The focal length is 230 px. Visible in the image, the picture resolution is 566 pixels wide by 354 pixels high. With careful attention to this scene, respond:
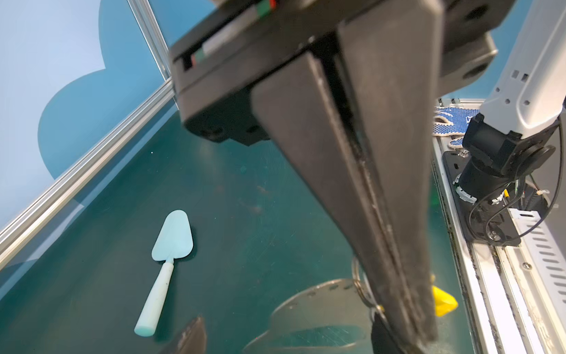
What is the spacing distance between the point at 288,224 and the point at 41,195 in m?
0.469

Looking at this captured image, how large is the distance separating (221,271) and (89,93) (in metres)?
0.470

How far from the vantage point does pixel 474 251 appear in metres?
0.343

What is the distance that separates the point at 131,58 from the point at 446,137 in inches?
30.35

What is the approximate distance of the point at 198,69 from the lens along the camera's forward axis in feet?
0.249

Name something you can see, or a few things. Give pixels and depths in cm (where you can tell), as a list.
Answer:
- keyring (317, 305)
- pale blue shovel (171, 268): 37.2 cm

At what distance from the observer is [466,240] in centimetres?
36.0

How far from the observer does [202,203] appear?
0.473 meters

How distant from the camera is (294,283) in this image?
1.116 ft

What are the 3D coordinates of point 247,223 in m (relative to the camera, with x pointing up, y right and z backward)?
(-0.084, -0.066, -0.424)

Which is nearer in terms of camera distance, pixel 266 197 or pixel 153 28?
pixel 266 197

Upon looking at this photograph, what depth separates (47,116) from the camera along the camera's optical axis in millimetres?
451

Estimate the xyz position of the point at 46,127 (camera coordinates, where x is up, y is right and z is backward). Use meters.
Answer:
(0.087, -0.449, -0.450)

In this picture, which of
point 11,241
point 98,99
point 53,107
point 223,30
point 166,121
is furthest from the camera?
point 166,121

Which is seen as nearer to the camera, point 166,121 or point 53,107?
point 53,107

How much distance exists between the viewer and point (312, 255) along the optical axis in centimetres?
36.7

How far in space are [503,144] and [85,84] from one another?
74.8cm

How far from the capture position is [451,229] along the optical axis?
381 mm
